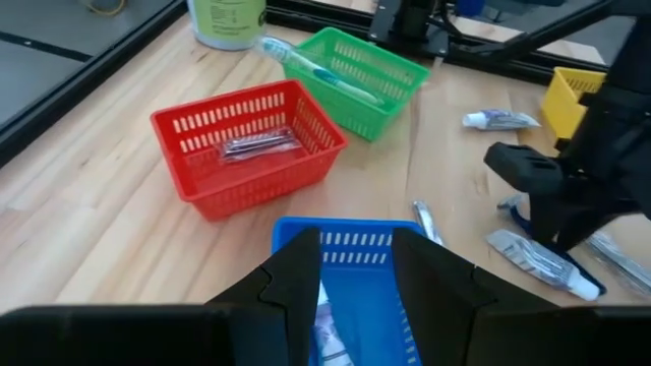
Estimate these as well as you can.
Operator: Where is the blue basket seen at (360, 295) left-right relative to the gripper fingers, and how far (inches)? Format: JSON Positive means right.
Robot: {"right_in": 0.6}
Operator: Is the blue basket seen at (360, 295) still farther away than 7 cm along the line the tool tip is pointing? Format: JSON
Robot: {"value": true}
